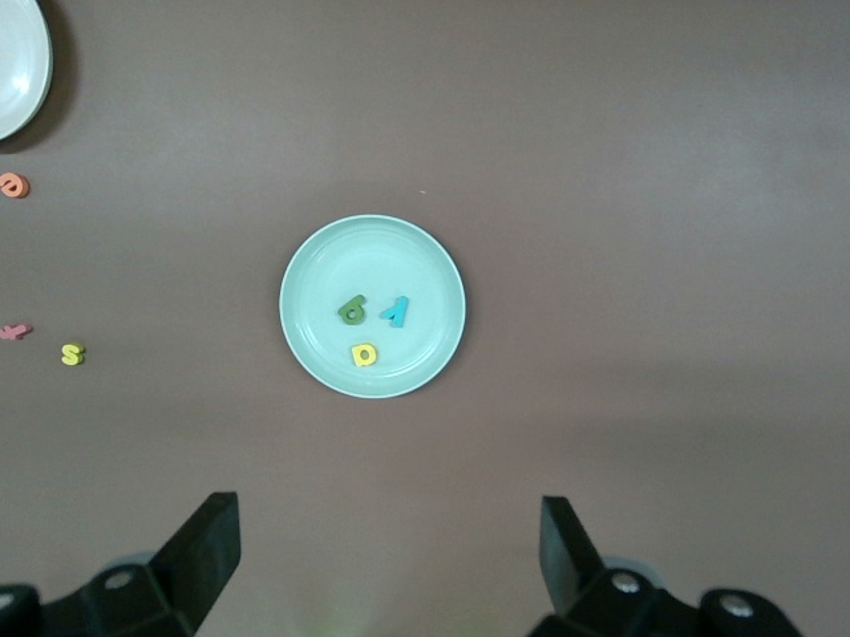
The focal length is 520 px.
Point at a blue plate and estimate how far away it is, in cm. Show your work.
Pixel: (373, 301)
Opposite edges: (280, 306), (464, 306)
Size in pixels = 464 - 280 = 184 px
True size ≈ 19.7 cm
Distance from the camera = focal length × true size / size in pixels = 520 × 19.7 / 184 = 55.7 cm
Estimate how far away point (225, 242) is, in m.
0.566
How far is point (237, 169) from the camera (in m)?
0.552
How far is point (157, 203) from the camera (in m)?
0.562
